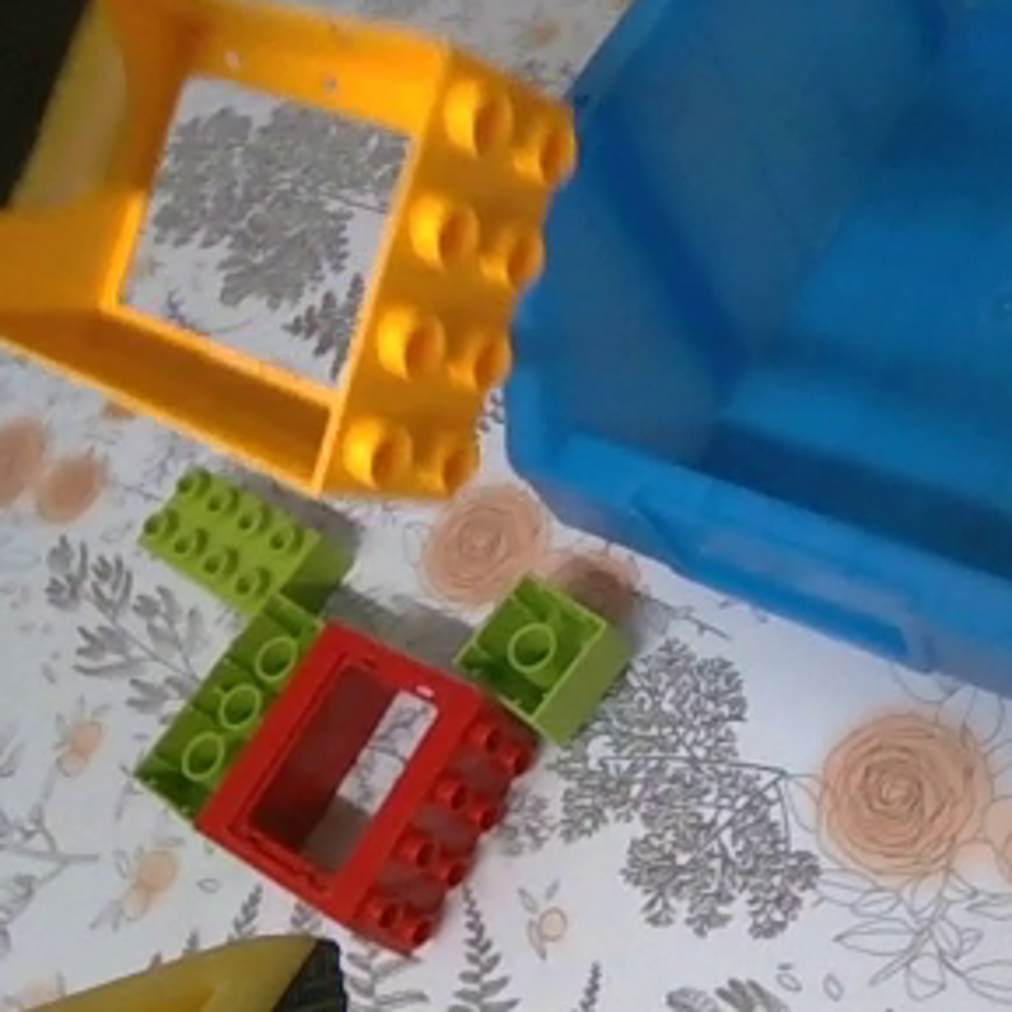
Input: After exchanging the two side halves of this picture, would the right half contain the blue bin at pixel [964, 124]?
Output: no
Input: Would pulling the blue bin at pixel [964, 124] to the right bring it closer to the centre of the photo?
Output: no
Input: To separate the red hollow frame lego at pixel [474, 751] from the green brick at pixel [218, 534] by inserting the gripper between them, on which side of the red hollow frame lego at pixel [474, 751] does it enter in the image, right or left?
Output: left
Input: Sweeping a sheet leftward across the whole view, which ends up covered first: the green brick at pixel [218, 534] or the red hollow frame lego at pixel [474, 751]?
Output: the red hollow frame lego
